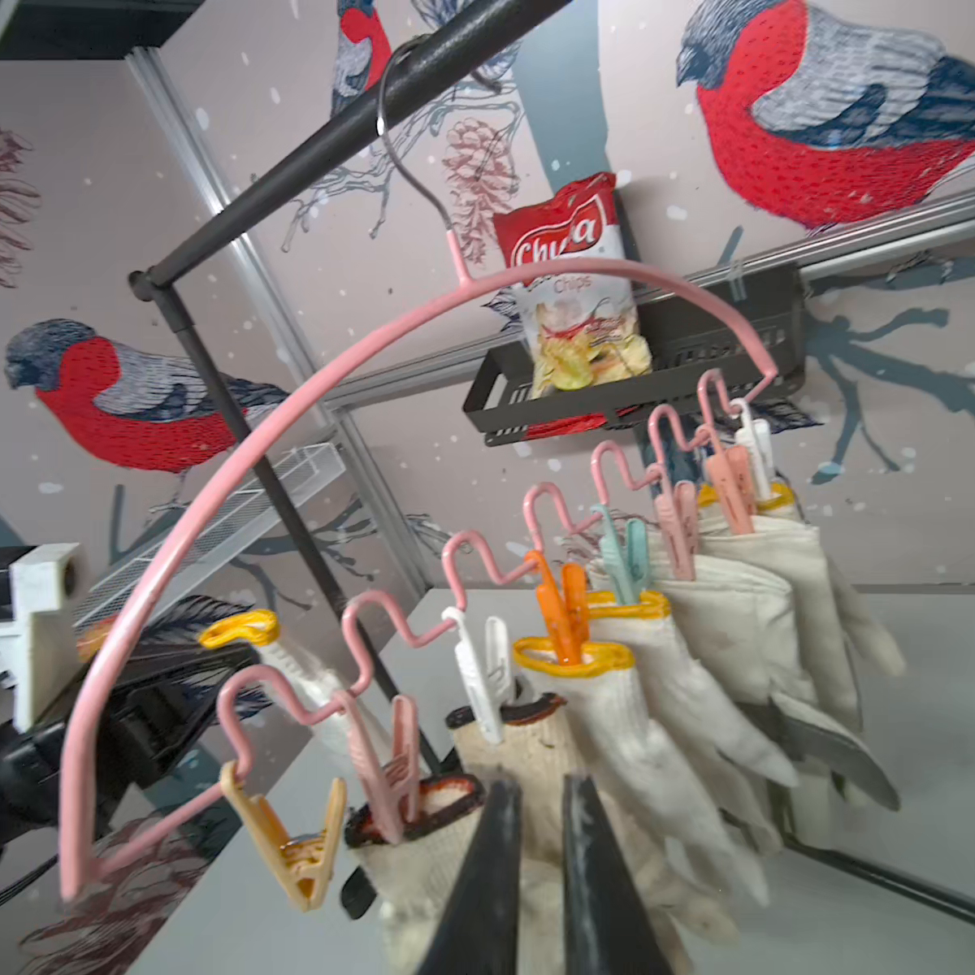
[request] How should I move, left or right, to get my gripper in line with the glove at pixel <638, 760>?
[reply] Right
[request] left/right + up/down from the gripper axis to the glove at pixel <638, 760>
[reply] 5.3 cm to the right, then 16.4 cm down
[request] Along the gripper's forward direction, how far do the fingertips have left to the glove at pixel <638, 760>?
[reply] About 13.5 cm
